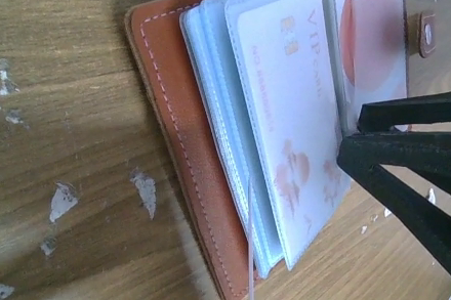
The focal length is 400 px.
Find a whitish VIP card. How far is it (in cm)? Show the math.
Pixel: (287, 79)
Endpoints: (276, 1), (310, 241)
Apparent size = sqrt((310 - 276)^2 + (241 - 1)^2) = 242 px
Physical size: about 8.8 cm
Depth = focal length * physical size / apparent size = 400 * 8.8 / 242 = 14.5 cm
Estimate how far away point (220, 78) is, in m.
0.116
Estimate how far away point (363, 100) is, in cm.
18.2
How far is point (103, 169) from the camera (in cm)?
10.7
